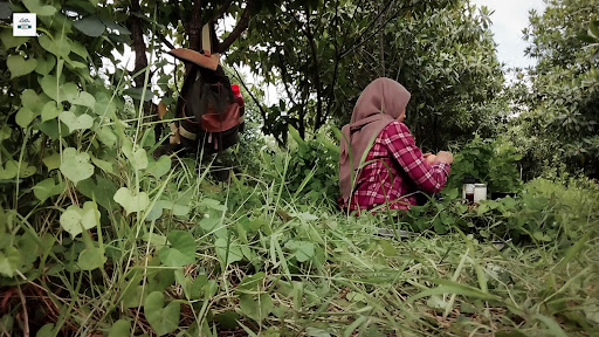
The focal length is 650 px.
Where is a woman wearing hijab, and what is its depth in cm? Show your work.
Location: (385, 153)
Opposite edges: (373, 81), (396, 208)
Apparent span = √((396 - 373)² + (208 - 81)²) = 129 px
Real span ≈ 75.8 cm
Depth = focal length × real span / apparent span = 650 × 75.8 / 129 = 381.9 cm
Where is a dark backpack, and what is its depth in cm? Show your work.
Location: (206, 108)
Opposite edges: (197, 52), (212, 152)
Apparent span = √((212 - 197)² + (152 - 52)²) = 101 px
Real span ≈ 52.0 cm
Depth = focal length × real span / apparent span = 650 × 52.0 / 101 = 334.7 cm
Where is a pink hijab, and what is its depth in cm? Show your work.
Location: (369, 124)
Opposite edges: (342, 195), (392, 80)
Apparent span = √((392 - 342)² + (195 - 80)²) = 125 px
Real span ≈ 76.8 cm
Depth = focal length × real span / apparent span = 650 × 76.8 / 125 = 399.4 cm
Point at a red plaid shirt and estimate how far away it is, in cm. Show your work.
Location: (397, 172)
Opposite edges: (344, 207), (421, 155)
Apparent span = √((421 - 344)² + (207 - 155)²) = 93 px
Real span ≈ 53.9 cm
Depth = focal length × real span / apparent span = 650 × 53.9 / 93 = 376.7 cm
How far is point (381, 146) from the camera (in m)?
3.779
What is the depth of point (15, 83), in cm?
202.6
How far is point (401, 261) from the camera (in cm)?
227.2
